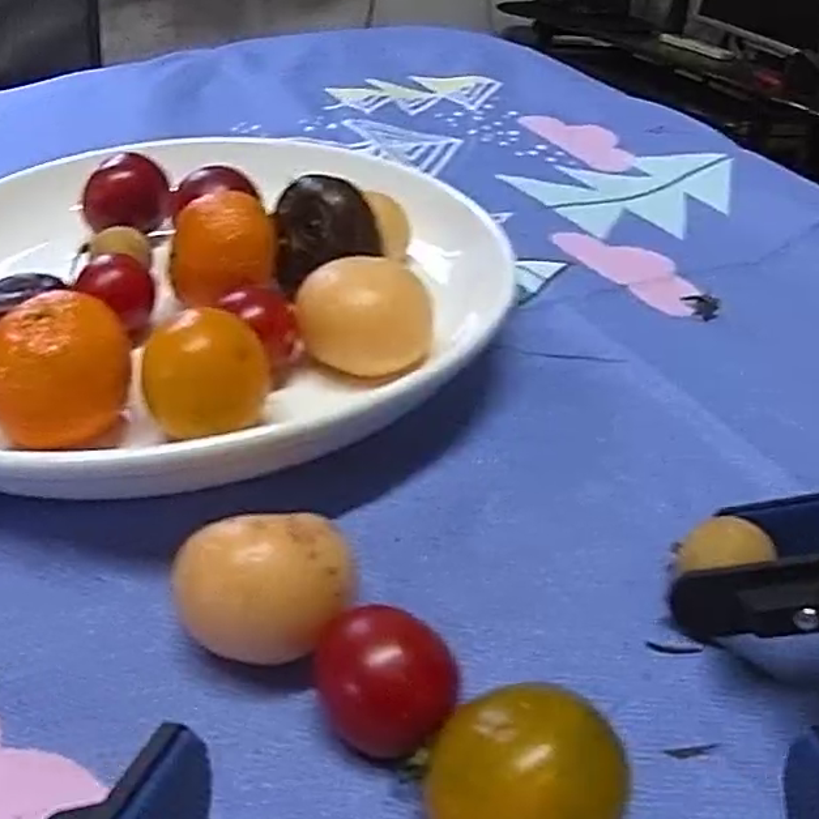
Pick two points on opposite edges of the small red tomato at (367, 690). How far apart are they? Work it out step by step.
Real size ≈ 2.9 cm
Endpoints: (332, 727), (430, 628)
Size in the image = √((430 − 332)² + (727 − 628)²) = 139 px
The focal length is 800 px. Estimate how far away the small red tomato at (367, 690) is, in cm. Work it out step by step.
Distance = focal length × real size / size in the image = 800 × 2.9 / 139 = 16.7 cm
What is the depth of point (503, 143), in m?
0.479
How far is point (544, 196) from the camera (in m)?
0.418
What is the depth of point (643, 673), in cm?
19.3
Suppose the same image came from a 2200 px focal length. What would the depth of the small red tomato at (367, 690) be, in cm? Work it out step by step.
Distance = focal length × real size / size in the image = 2200 × 2.9 / 139 = 45.9 cm
